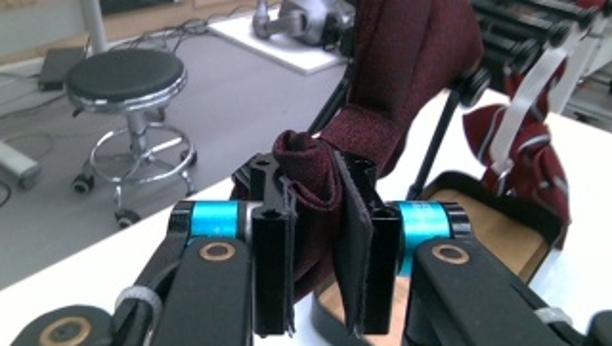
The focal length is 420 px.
I'd like the distance from the camera to the looped strap at (x=400, y=64).
A. 367mm
B. 220mm
C. 132mm
D. 79mm
-> C
Distance from the looped strap at (x=400, y=64) to pixel (x=306, y=12)?
A. 1212mm
B. 2310mm
C. 636mm
-> B
I need to know which is nearer the camera, pixel (x=383, y=278) or pixel (x=276, y=65).
A. pixel (x=383, y=278)
B. pixel (x=276, y=65)
-> A
